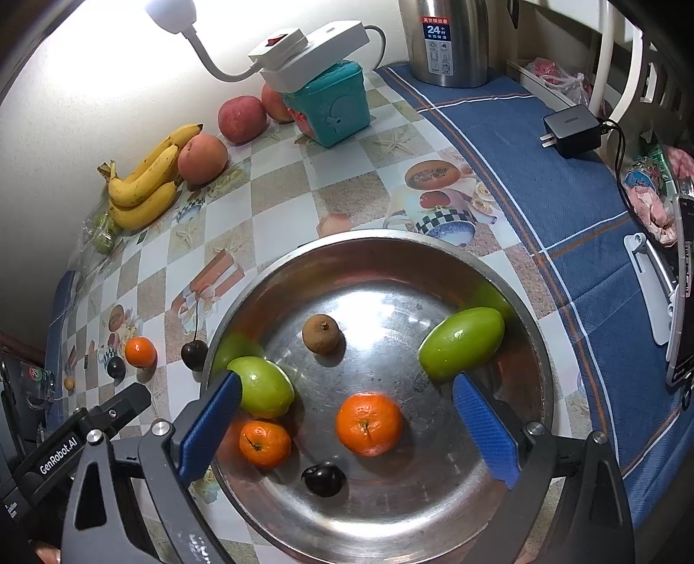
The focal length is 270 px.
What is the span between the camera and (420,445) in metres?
0.152

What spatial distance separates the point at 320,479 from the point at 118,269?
1.409 feet

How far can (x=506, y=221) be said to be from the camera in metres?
0.187

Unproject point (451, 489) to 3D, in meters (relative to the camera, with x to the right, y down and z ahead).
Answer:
(0.071, 0.128, 0.133)

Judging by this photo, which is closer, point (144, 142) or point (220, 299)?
point (220, 299)

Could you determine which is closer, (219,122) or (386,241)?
(386,241)

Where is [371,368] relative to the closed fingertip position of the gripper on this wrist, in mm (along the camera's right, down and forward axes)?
(17, 12, 50)

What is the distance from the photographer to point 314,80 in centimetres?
19.2

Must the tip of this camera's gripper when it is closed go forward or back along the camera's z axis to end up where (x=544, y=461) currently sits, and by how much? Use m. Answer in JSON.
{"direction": "back", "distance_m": 0.081}

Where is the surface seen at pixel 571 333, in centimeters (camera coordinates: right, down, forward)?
(16.9, 2.6, 14.5)

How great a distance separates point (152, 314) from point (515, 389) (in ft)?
1.188

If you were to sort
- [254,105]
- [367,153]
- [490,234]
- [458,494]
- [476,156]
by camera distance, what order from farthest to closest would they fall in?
[254,105] → [367,153] → [476,156] → [490,234] → [458,494]

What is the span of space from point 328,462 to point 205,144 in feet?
1.214

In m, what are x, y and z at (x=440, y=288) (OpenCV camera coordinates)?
(0.065, -0.007, 0.175)

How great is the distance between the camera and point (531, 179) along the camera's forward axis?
7.64 inches

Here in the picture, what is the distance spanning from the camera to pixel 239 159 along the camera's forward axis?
1.022 ft

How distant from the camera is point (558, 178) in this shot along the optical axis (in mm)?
186

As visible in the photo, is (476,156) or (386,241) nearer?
(386,241)

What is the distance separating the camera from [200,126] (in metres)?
0.298

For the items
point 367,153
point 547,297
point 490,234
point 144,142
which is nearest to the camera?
point 547,297

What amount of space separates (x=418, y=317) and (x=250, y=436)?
0.468 feet

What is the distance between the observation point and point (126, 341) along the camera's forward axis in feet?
0.849

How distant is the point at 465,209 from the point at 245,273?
0.668 ft

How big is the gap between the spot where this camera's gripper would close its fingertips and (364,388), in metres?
0.054

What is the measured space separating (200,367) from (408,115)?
1.155 ft

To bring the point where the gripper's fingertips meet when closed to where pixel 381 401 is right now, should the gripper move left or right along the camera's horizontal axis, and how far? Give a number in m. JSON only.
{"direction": "right", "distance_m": 0.020}

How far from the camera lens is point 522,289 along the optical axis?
0.167m
